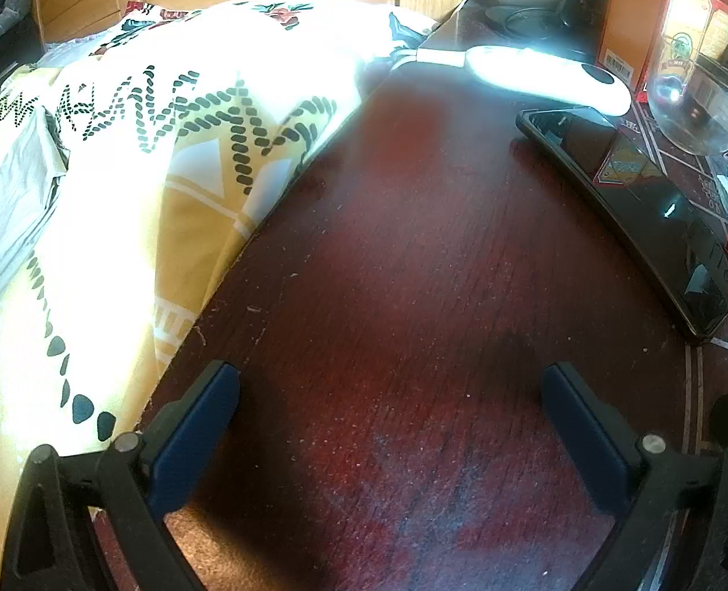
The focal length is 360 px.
What's the depth of pixel x=546, y=237 in this frame?
=> 6.2 inches
what is distance of pixel x=114, y=292 to the camera
=> 6.1 inches
Guess how far pixel x=452, y=404 is from the lens.
=> 4.8 inches
Could you work out the distance between pixel x=452, y=404 and pixel x=546, y=237?
=> 3.8 inches
Which lies at the greater depth: pixel x=108, y=385 or pixel x=304, y=437?
=> pixel x=108, y=385
Quick check: how far is pixel x=108, y=385 from pixel x=293, y=331?
=> 4.1 inches
how far away is pixel x=293, y=331 from the camera in this shot
=> 5.4 inches
